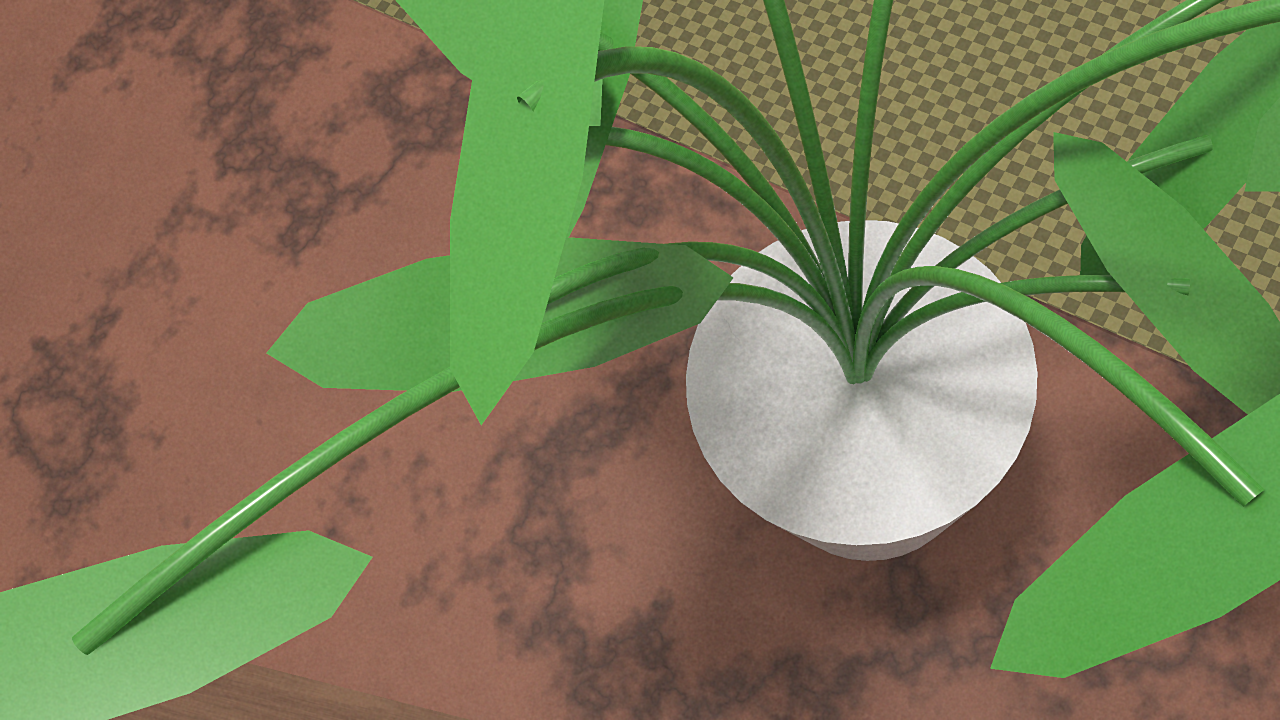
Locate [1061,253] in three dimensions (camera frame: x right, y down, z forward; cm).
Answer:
(39.9, -10.1, 118.1)

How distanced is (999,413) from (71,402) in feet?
1.300

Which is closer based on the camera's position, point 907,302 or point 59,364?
point 907,302

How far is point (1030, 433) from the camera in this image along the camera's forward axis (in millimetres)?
456

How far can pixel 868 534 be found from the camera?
36.0cm

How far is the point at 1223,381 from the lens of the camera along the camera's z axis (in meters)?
0.278

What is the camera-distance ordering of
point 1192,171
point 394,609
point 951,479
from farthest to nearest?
1. point 394,609
2. point 951,479
3. point 1192,171

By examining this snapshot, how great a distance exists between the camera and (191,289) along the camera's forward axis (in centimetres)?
55.3

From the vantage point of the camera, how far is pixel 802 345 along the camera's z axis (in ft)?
1.262

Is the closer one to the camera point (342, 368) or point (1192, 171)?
point (342, 368)

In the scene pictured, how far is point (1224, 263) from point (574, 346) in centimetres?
15.3

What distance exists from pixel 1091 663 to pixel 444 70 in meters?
0.451

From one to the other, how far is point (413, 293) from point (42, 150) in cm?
44.4

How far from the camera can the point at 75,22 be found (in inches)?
24.65

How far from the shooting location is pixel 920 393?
0.372 m

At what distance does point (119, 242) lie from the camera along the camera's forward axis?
571mm

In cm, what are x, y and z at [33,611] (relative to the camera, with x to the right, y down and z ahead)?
(-9.7, 4.0, 19.9)

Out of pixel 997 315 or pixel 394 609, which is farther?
pixel 394 609

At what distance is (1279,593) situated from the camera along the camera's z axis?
41.9 cm

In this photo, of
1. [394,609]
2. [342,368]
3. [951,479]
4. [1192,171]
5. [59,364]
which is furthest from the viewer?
[59,364]

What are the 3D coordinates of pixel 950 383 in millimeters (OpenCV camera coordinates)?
(92, 7, 371)

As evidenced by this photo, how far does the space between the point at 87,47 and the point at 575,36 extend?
529 millimetres

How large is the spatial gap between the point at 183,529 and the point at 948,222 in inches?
34.70
